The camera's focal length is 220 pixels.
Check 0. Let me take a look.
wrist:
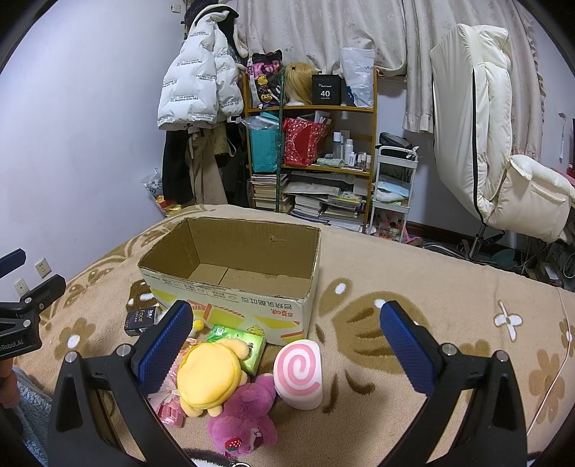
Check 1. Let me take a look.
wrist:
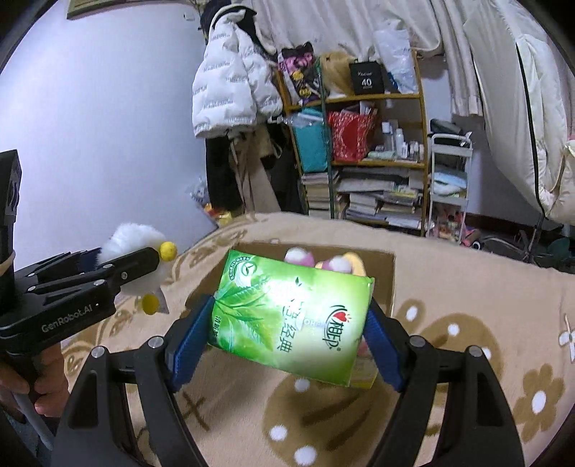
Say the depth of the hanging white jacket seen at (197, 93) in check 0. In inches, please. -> approx. 31.5 inches
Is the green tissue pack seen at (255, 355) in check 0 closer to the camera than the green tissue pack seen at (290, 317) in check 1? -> no
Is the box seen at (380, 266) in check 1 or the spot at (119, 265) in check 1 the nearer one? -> the spot at (119, 265) in check 1
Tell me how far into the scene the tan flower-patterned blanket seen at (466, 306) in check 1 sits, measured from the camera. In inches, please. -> approx. 10.3 inches
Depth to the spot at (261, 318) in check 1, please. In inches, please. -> approx. 3.7 inches
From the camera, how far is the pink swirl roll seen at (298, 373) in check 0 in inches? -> approx. 8.2 inches
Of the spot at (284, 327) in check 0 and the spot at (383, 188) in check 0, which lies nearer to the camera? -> the spot at (284, 327) in check 0
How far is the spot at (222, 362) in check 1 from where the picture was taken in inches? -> approx. 11.7 inches
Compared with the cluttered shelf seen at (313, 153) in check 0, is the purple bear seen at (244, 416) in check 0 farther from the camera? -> no
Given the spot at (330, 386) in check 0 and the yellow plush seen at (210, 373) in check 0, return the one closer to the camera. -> the yellow plush seen at (210, 373) in check 0
